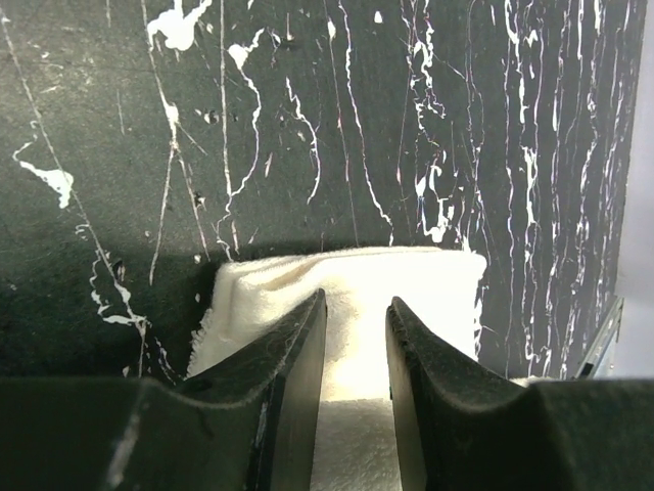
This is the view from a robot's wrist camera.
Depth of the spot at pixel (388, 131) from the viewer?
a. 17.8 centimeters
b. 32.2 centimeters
a.
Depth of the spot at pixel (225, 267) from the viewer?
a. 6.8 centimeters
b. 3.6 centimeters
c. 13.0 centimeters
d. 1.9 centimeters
c.
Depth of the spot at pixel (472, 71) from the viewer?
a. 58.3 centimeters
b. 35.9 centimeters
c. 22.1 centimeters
c.
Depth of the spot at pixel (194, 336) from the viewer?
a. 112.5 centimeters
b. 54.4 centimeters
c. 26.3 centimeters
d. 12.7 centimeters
d.
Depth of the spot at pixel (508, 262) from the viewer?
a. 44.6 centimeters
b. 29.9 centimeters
b.
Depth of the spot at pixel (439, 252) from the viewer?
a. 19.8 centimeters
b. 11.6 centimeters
a.
